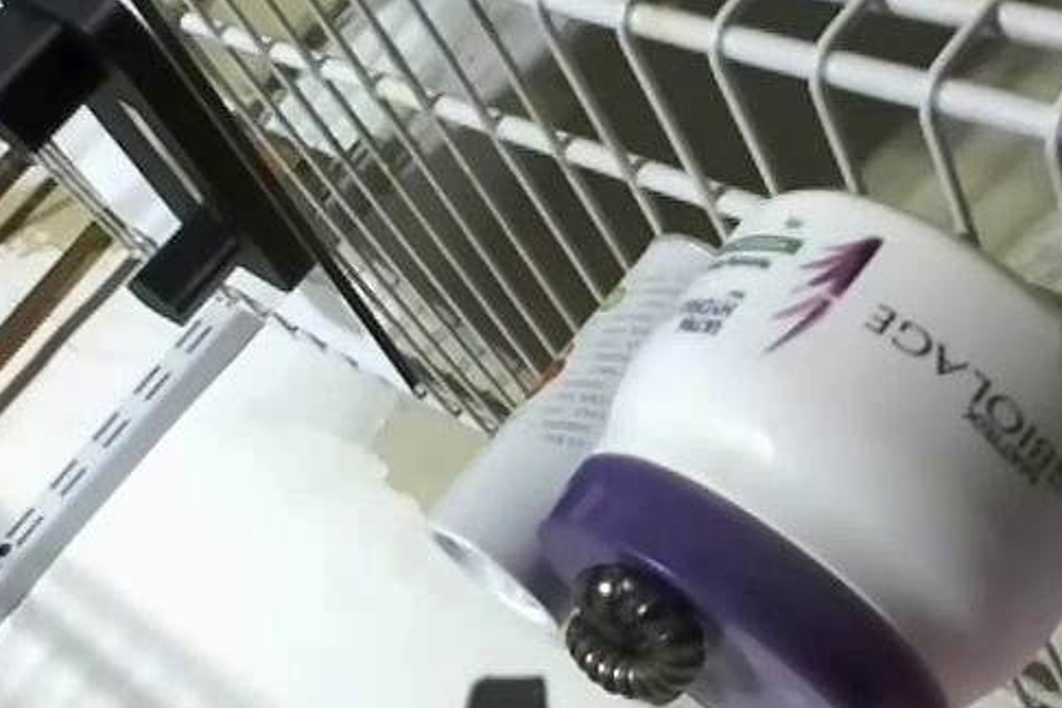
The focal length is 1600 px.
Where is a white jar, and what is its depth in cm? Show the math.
Pixel: (862, 477)
Edge pixels: (637, 360), (1043, 641)
Size in pixels = sqrt((1043 - 637)^2 + (641 - 360)^2) = 494 px
Actual size: about 9.6 cm
Depth = focal length * actual size / size in pixels = 1600 * 9.6 / 494 = 31.1 cm
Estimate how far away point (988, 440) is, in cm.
29.0
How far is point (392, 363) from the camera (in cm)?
66.0
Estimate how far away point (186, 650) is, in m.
0.750
